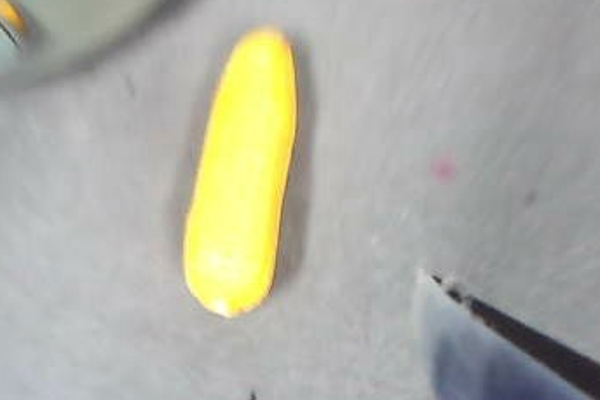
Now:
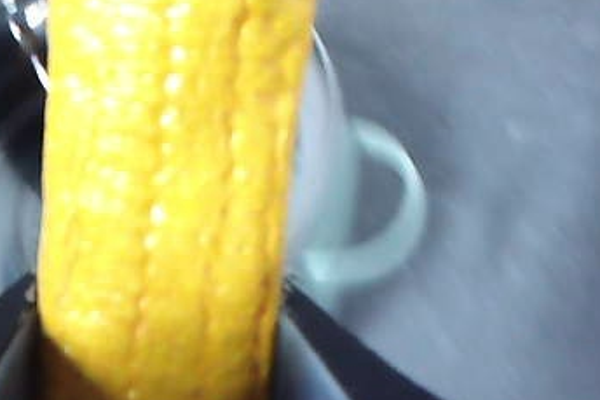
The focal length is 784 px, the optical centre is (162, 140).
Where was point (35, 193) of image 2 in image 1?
out of view
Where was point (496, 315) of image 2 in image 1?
out of view
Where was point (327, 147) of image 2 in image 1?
out of view
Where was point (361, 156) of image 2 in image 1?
out of view
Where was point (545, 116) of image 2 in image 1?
out of view
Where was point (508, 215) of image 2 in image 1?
out of view
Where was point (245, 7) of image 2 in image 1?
out of view
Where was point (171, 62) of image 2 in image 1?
out of view
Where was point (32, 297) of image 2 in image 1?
on the gripper
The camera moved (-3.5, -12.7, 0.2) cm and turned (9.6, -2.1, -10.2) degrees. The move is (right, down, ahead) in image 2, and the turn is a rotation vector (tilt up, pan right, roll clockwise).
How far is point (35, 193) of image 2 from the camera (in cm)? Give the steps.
Match in image 1: out of view, so can't triangulate
Depth by eye: about 47.9 cm
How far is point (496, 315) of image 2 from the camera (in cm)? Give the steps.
Match in image 1: out of view, so can't triangulate
Depth by eye: about 42.0 cm
